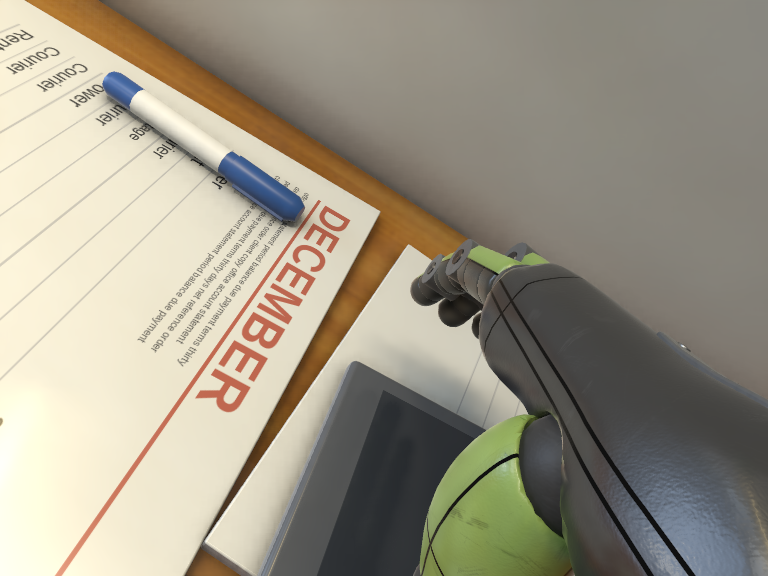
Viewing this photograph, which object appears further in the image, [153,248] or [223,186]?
[223,186]

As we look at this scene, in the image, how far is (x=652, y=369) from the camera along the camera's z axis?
89mm

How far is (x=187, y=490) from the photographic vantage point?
0.211m

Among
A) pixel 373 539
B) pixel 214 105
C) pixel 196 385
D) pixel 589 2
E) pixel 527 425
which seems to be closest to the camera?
pixel 527 425

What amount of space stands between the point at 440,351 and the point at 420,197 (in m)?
0.132

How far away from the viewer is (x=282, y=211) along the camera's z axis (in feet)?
1.002

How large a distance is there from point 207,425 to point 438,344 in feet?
0.446

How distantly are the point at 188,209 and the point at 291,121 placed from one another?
0.411 feet

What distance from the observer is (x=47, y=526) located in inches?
7.33

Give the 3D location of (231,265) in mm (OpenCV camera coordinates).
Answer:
(-83, -12, 281)

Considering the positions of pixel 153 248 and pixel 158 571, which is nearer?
pixel 158 571

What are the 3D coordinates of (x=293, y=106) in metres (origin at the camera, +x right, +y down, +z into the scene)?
(-0.065, -0.130, 0.370)

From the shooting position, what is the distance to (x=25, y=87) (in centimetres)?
29.1

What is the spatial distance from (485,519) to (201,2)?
367 mm

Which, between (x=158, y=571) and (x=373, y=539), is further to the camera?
(x=373, y=539)

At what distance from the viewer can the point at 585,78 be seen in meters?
0.290

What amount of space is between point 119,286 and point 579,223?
282 millimetres

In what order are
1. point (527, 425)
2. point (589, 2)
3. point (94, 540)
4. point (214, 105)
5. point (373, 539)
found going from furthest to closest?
point (214, 105) > point (589, 2) > point (373, 539) > point (94, 540) > point (527, 425)

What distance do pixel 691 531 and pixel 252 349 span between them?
21.9 centimetres

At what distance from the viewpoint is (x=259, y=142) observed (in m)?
0.345

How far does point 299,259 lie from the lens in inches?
11.93

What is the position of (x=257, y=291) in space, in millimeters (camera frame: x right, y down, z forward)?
(-68, 2, 279)

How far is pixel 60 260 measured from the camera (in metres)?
0.243
